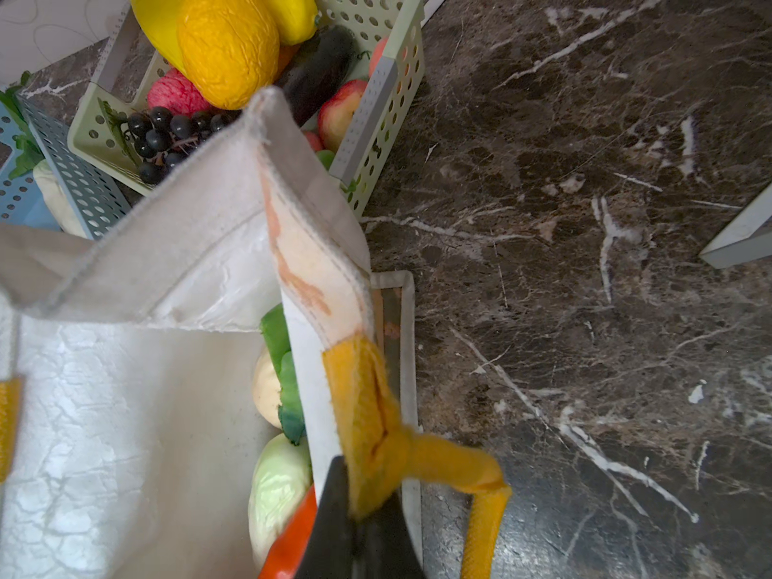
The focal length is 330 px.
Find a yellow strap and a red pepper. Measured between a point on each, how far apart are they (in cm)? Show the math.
Yellow strap: pixel (388, 453), depth ≈ 7.4 cm
Red pepper: pixel (285, 556), depth ≈ 19.0 cm
Gap across the image ≈ 12.3 cm
Depth gap = 19.0 − 7.4 = 11.6 cm
Straight-line distance = √(gap across the image² + depth gap²) = √(12.3² + 11.6²) = 16.9 cm
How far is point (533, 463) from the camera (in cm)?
22.2
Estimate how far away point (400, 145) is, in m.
0.289
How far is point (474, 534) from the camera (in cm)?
22.4
